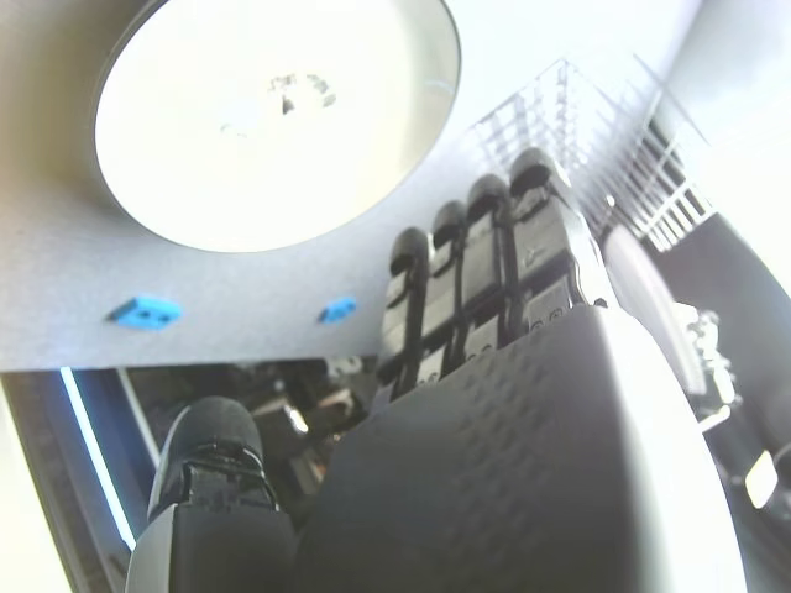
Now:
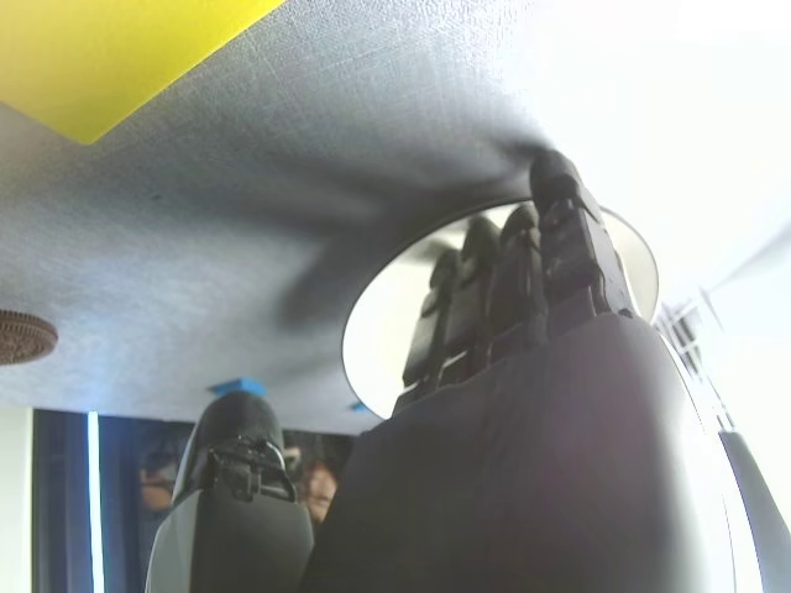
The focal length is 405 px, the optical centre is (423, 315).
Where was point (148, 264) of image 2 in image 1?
out of view
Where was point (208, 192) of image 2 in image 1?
out of view
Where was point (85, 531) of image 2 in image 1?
[95, 477]
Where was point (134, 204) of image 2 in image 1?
out of view
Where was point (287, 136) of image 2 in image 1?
out of view
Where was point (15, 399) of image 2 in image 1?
out of view
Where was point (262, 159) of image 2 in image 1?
out of view
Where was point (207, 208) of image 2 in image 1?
out of view
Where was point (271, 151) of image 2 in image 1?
out of view
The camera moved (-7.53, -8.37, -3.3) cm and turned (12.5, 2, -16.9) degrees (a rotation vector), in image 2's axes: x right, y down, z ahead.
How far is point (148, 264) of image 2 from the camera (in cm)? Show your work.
Match in image 1: out of view, so can't triangulate
Depth by eye ≈ 15.6 cm
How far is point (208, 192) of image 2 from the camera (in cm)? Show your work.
Match in image 1: out of view, so can't triangulate
Depth by eye ≈ 13.1 cm
